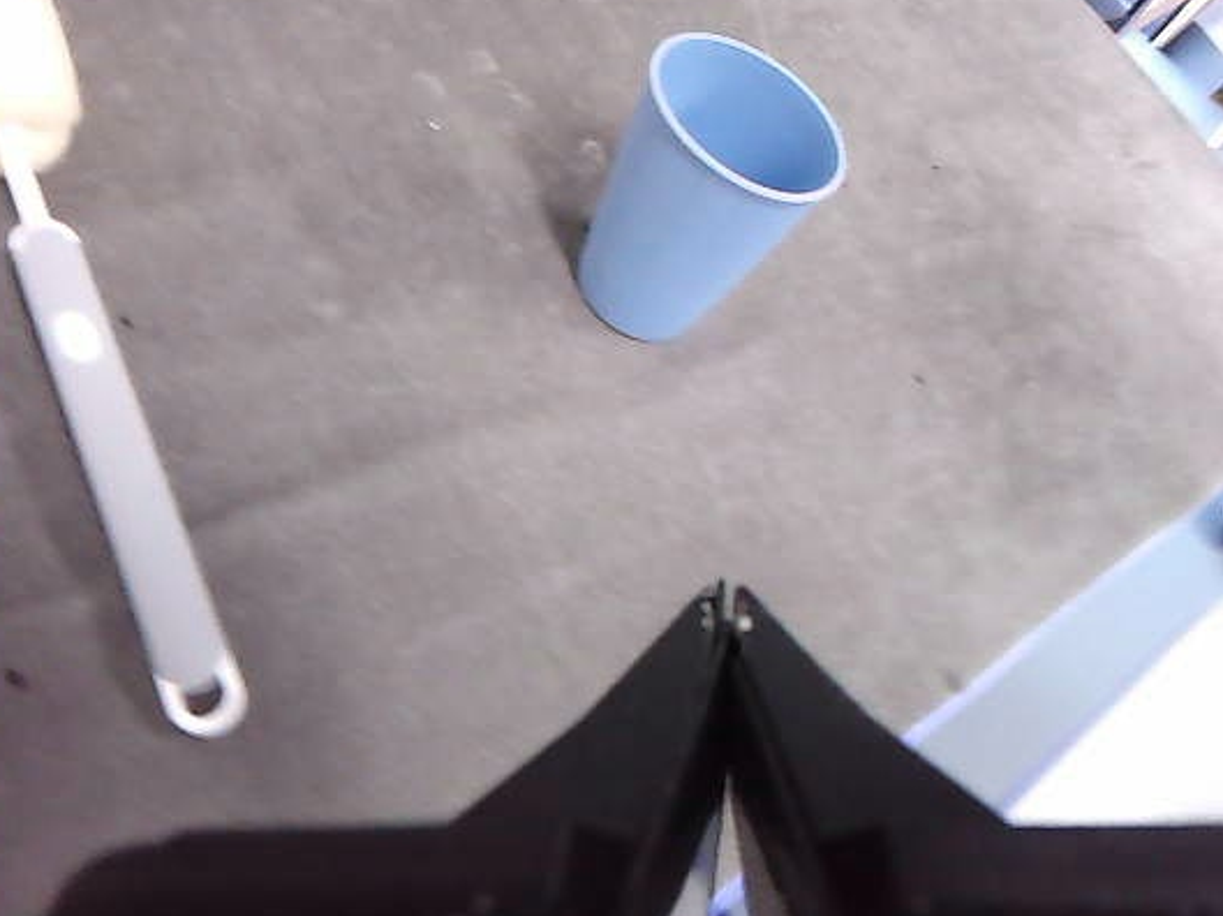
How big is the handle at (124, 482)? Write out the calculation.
Physical size ≈ 16.8 cm
Edges: (28, 223), (218, 735)
Size in pixels = √((218 - 28)² + (735 - 223)²) = 546 px
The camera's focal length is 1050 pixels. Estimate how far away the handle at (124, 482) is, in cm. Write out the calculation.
Depth = focal length × physical size / size in pixels = 1050 × 16.8 / 546 = 32.3 cm
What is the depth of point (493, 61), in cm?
50.7
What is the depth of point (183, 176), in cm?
38.7
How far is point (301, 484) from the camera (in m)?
0.345
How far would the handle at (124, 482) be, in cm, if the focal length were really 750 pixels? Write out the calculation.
Depth = focal length × physical size / size in pixels = 750 × 16.8 / 546 = 23.1 cm
